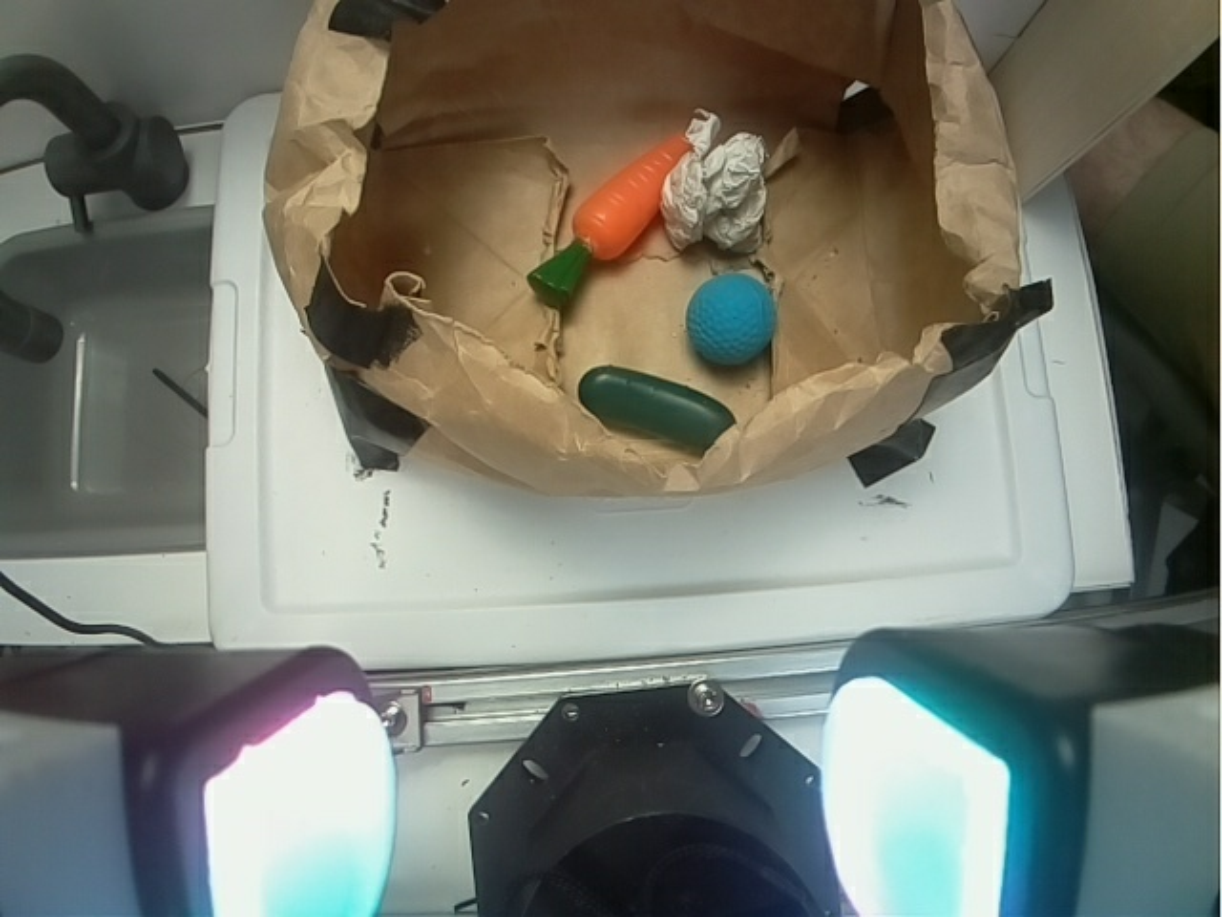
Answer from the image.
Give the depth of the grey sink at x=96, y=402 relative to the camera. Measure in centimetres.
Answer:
About 41.1 centimetres.
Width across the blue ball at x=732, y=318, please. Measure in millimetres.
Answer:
roughly 39 millimetres
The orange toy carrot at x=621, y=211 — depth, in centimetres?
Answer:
28.0 centimetres.
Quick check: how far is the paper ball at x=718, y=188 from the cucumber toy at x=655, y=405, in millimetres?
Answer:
approx 96 millimetres
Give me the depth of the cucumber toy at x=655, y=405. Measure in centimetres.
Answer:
I'd say 27.6 centimetres.
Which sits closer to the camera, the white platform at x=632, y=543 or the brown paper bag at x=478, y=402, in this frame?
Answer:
The brown paper bag, it seems.
